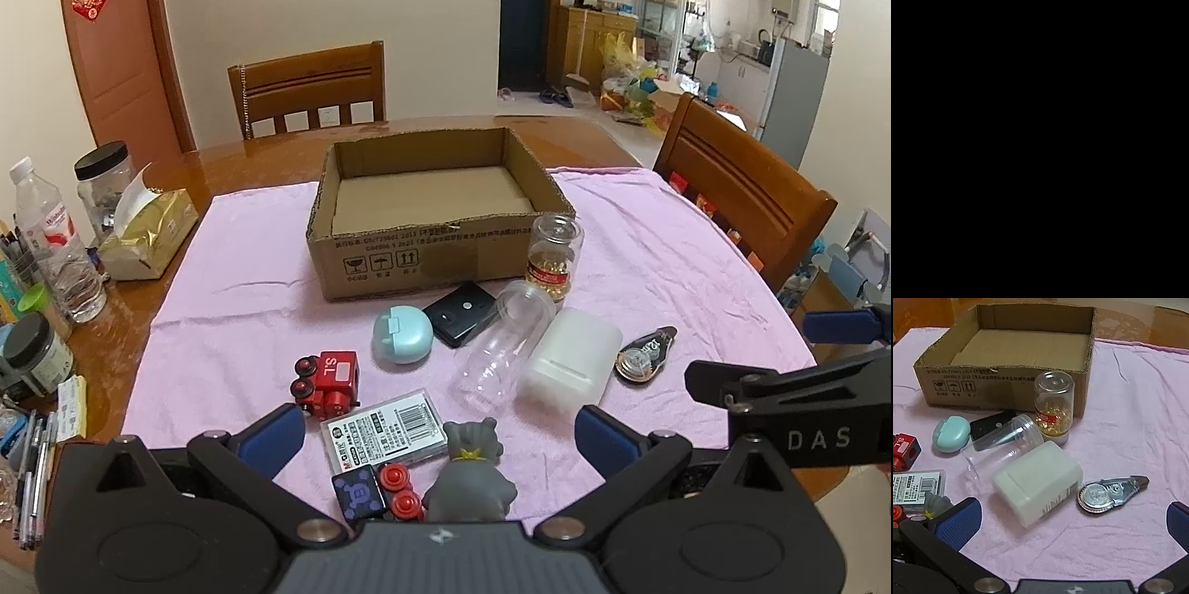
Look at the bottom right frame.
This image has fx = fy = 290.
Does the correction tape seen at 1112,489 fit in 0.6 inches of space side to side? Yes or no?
No
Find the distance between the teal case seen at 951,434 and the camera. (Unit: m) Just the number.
0.351
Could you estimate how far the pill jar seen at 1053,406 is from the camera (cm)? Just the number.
32.2
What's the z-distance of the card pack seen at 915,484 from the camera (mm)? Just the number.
307
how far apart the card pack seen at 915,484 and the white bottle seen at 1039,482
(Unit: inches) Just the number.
6.2
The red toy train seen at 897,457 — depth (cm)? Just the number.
31.5
